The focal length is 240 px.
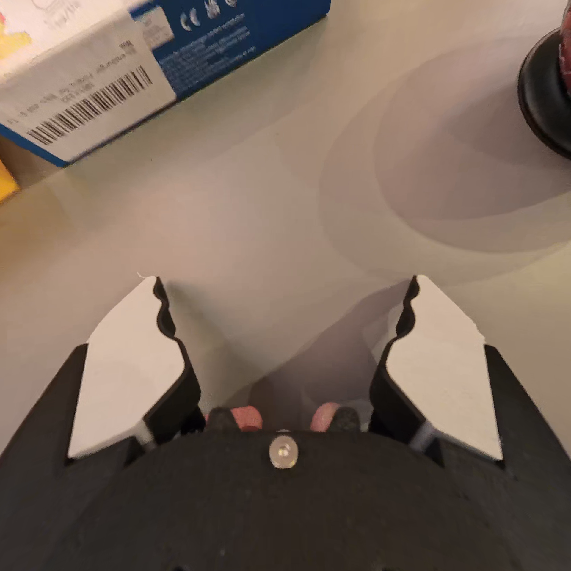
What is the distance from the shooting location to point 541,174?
0.137 m

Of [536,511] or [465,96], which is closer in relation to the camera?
[536,511]

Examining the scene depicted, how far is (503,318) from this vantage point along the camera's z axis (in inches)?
5.12

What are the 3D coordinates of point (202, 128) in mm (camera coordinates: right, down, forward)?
(-50, -96, 146)

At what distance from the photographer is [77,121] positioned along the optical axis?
0.126 m

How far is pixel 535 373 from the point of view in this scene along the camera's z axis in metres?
0.126

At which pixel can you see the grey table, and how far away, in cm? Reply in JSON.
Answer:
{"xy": [247, 200], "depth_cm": 14.1}

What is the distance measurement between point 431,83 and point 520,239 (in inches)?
4.18

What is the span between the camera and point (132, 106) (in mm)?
134

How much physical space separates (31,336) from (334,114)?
22.0 centimetres

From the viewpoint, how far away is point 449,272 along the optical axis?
13.4cm

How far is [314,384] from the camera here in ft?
0.428

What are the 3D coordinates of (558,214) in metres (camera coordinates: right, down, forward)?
(0.153, -0.040, 0.134)

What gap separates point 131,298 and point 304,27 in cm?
18.7

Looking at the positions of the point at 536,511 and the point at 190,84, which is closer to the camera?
the point at 536,511

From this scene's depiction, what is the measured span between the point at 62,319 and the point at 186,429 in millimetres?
95

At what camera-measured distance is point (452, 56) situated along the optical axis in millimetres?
145

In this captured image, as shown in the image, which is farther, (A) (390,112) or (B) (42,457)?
(A) (390,112)
